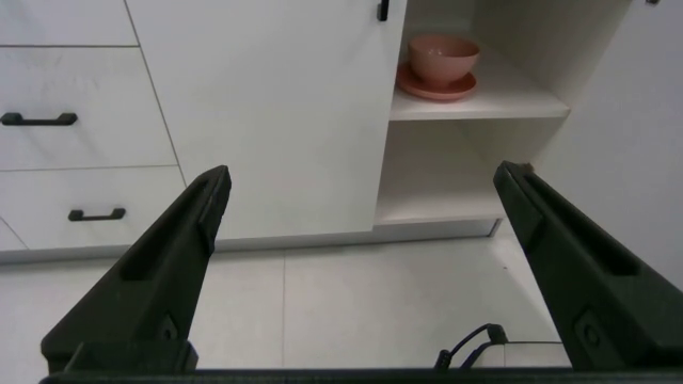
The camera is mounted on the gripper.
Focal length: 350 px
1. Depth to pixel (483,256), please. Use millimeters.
Around 897 mm.
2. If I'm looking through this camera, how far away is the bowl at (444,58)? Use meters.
0.651 m.
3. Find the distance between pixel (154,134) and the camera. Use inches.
The depth is 23.2 in.
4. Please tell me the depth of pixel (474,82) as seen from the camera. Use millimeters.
About 693 mm from the camera.
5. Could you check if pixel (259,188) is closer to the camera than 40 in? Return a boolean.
true
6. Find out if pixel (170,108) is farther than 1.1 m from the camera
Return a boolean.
false
